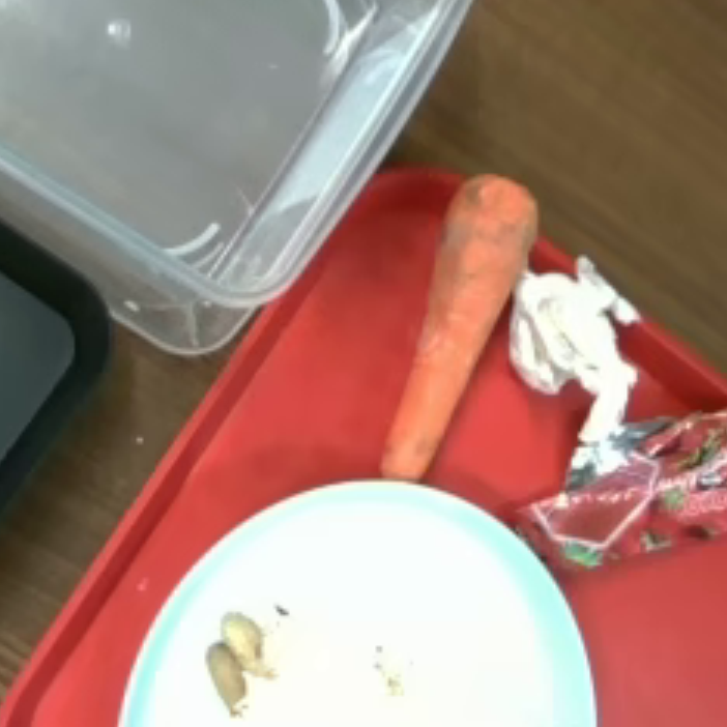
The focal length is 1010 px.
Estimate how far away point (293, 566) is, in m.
0.377
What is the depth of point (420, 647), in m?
0.386
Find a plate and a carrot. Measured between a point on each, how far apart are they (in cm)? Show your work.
Plate: pixel (374, 566), depth: about 38.6 cm
Carrot: pixel (492, 215), depth: about 39.3 cm
Gap in the image plane: about 14.2 cm
Depth gap = 39.3 - 38.6 = 0.7 cm
Straight-line distance = sqrt(gap in the image plane^2 + depth gap^2) = sqrt(14.2^2 + 0.7^2) = 14.2 cm
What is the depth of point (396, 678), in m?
0.381
